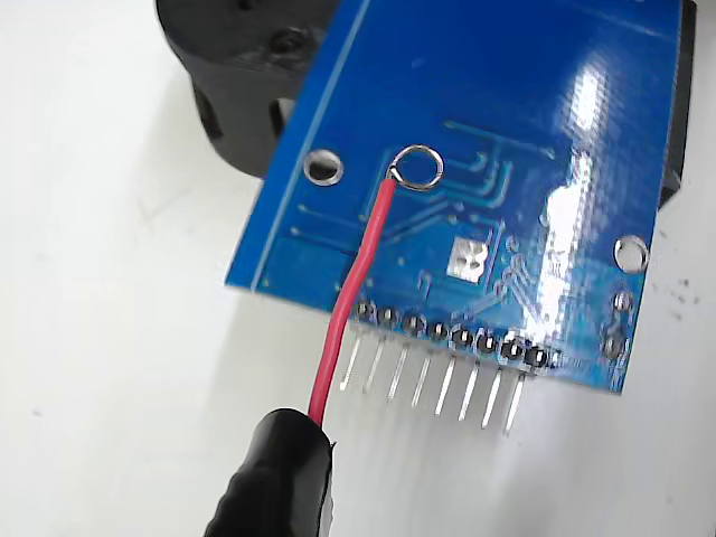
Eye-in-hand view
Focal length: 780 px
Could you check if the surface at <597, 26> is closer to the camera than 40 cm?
yep
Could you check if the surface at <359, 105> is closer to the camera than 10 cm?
nope
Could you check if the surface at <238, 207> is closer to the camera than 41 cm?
yep
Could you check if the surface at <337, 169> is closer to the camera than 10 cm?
nope
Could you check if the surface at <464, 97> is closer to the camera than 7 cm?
nope
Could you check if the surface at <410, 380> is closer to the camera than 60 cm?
yep
